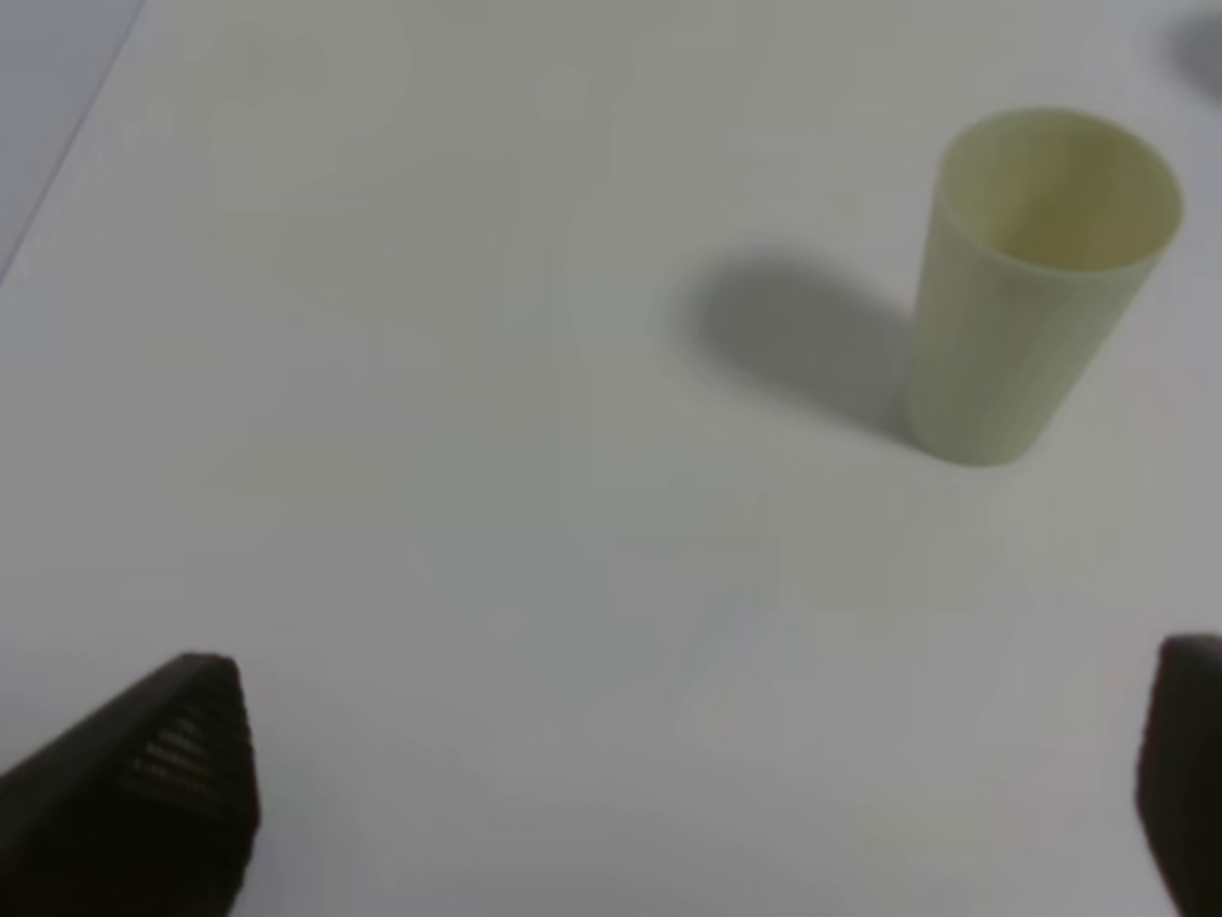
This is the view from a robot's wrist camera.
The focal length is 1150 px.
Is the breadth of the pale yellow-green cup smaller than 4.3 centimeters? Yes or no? No
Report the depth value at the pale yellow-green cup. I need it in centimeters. 34.6 centimeters
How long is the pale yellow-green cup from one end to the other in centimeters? 10.9 centimeters
